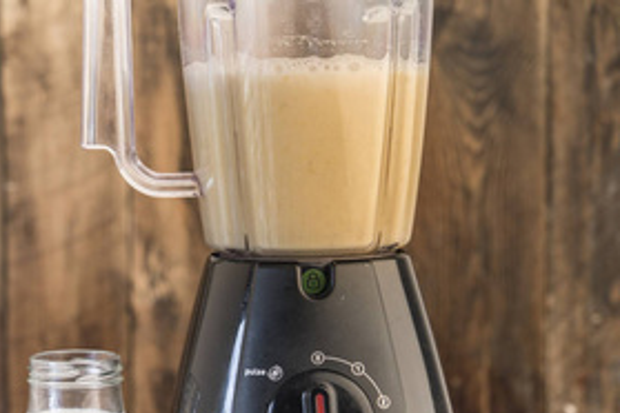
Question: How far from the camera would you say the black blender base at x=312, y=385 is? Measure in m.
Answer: I'd estimate 1.136 meters.

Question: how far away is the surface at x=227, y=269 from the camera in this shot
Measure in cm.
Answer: Estimated at 118.4 centimeters.

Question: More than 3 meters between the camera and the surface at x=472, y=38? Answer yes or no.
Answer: no

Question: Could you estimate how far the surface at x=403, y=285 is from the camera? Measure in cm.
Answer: Estimated at 117.2 centimeters.

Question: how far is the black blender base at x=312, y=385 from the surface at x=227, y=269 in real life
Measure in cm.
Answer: About 9.2 centimeters.

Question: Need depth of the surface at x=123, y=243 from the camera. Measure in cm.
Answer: Its depth is about 147.8 centimeters.

